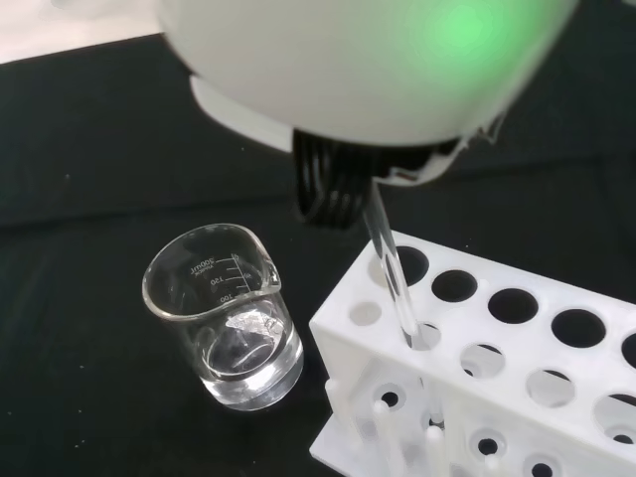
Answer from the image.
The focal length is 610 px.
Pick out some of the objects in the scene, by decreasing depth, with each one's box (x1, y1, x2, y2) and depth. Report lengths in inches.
glass beaker: [142, 224, 303, 410]; 14.7 in
white test tube rack: [310, 234, 636, 477]; 10.1 in

